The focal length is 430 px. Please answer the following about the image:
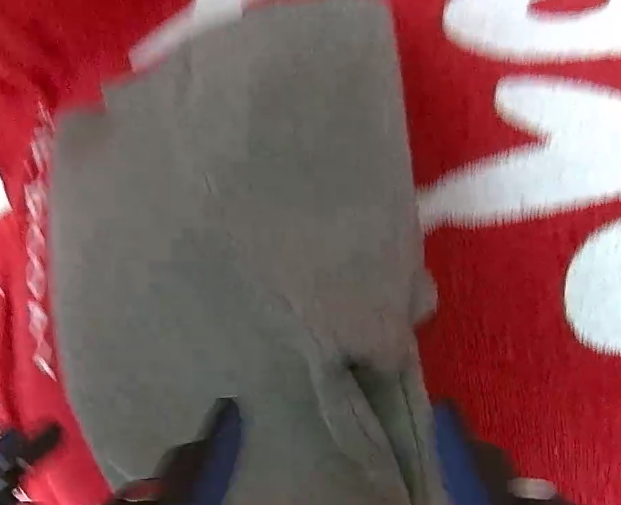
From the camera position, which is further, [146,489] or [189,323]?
[189,323]

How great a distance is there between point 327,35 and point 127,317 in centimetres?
16.1

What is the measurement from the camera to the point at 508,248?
158 mm

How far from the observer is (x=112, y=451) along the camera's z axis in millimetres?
200

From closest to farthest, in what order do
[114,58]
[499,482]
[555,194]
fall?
[499,482]
[555,194]
[114,58]

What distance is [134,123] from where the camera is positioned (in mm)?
220

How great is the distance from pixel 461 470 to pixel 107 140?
24.8 cm

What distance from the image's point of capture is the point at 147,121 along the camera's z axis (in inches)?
8.43

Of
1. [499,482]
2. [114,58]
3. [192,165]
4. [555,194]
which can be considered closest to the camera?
[499,482]

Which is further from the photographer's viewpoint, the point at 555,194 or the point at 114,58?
the point at 114,58

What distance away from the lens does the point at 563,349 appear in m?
0.144

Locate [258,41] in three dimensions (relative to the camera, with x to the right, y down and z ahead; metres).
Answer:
(-0.025, -0.100, 0.182)

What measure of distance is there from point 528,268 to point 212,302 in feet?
0.428

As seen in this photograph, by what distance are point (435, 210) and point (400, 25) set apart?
100 mm

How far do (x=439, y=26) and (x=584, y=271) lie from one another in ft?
0.434

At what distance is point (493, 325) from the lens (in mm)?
159

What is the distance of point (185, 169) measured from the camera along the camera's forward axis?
0.626 feet

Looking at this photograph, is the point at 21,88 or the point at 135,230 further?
the point at 21,88

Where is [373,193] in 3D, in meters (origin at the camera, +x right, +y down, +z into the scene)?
(0.022, -0.021, 0.147)

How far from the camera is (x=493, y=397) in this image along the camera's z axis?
0.156m

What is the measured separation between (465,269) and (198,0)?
26.7 cm

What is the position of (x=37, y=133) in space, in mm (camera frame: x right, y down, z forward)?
(-296, -137, 380)

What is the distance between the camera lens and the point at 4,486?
144 millimetres
